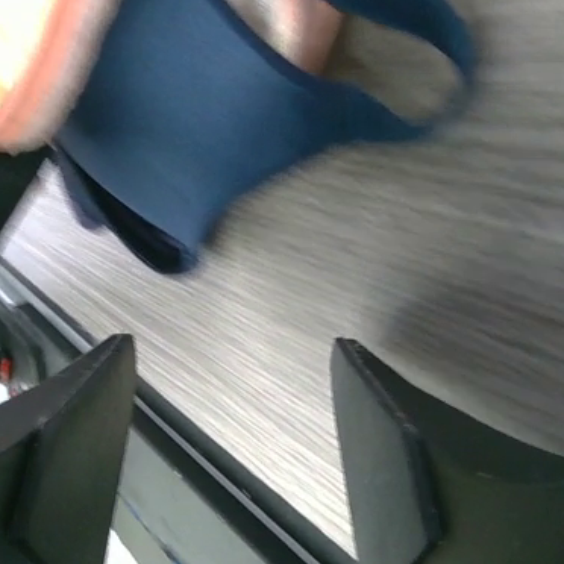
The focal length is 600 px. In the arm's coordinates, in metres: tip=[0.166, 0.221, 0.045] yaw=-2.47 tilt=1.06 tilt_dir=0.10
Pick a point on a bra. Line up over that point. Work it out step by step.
Bra: pixel (190, 112)
Going straight down, the gripper lands at: (324, 320)
Error right in the image ≈ -0.014 m
Error up in the image ≈ 0.056 m
Image right, in the arm's axes = (cos(yaw), sin(yaw)) = (cos(-2.47), sin(-2.47)) = (-0.783, -0.622)
Image up, in the arm's axes = (-sin(yaw), cos(yaw)) = (0.622, -0.783)
Move = error right × image right + error up × image up = -0.014 × (-0.783, -0.622) + 0.056 × (0.622, -0.783) = (0.046, -0.035) m
Goal = tip + move = (0.166, 0.221) + (0.046, -0.035) = (0.212, 0.186) m
Distance to move = √(0.046² + (-0.035)²) = 0.058 m
Lined up already (within 0.02 m)? 0.058 ≥ 0.02, so no
